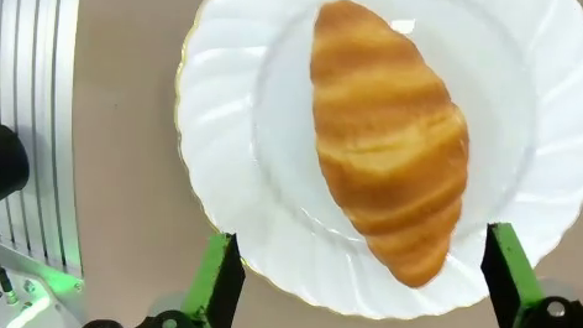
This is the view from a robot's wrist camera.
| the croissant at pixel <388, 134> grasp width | 0.068 m. |
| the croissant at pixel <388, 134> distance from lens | 0.181 m. |
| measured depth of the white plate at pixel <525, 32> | 0.200 m. |
